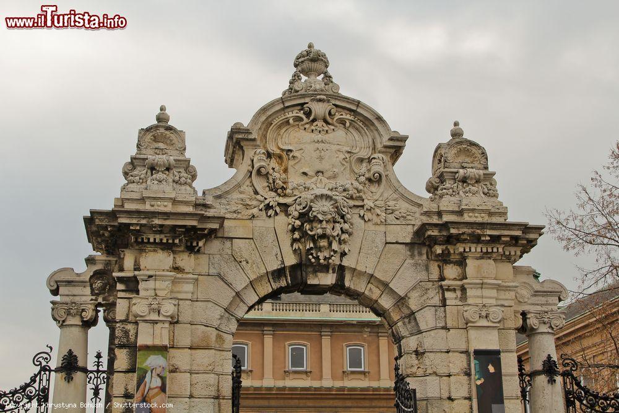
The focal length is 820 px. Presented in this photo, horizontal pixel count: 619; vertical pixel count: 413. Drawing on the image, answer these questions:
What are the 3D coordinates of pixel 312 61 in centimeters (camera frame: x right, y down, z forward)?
(5, -256, 1455)

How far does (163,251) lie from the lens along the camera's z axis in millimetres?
12680

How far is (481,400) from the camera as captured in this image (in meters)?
12.4

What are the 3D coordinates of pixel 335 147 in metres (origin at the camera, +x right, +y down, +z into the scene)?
(0.45, -1.01, 13.95)

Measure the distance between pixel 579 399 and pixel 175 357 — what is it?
6.36m

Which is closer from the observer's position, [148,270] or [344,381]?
[148,270]

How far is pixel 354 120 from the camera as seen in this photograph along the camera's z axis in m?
14.1

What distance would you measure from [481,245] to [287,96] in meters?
4.07

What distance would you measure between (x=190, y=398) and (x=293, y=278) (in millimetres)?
2514

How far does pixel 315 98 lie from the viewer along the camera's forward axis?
46.0 feet

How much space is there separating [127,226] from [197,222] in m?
1.05

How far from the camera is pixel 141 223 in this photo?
40.7 ft

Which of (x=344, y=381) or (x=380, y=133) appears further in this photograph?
(x=344, y=381)

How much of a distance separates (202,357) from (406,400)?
10.3ft

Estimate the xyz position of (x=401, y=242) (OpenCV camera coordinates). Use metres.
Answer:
(1.51, 0.59, 13.50)

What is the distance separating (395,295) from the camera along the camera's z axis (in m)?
13.3

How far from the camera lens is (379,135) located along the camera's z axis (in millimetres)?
14062

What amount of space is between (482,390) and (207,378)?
13.6 ft

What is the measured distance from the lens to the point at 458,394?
1262 centimetres

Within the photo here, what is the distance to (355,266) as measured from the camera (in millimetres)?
13250
